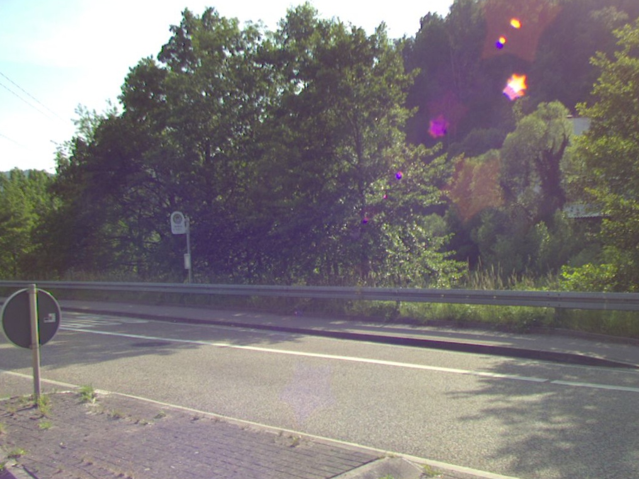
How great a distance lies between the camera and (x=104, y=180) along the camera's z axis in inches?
1278

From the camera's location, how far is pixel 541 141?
50.0 meters

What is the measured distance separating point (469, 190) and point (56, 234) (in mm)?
39115

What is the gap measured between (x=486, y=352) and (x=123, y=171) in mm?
23842

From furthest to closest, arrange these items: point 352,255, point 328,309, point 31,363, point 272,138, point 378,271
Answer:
point 272,138 → point 378,271 → point 352,255 → point 328,309 → point 31,363

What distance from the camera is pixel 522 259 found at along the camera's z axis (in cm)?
4557

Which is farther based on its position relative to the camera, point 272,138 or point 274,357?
point 272,138

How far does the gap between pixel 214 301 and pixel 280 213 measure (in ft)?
11.4

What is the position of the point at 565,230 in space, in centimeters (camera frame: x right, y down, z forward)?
(1722, -62, 4407)

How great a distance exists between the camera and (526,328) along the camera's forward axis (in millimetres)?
12239

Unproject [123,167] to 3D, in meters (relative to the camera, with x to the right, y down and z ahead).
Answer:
(-9.52, -3.37, 30.60)

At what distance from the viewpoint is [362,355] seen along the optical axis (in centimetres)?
1066

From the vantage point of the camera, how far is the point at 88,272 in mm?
32396

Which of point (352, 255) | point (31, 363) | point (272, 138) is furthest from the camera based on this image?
point (272, 138)

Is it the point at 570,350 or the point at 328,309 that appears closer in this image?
the point at 570,350

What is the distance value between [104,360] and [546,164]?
4796 centimetres

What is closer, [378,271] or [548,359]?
[548,359]

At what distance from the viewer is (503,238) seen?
51.1 meters

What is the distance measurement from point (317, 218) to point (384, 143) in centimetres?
547

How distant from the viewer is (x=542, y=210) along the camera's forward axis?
50.8 meters

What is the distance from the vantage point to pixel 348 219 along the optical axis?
1808 cm

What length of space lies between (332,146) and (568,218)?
115 ft

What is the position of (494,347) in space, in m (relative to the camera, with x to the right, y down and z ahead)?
(3.12, 1.87, 11.14)
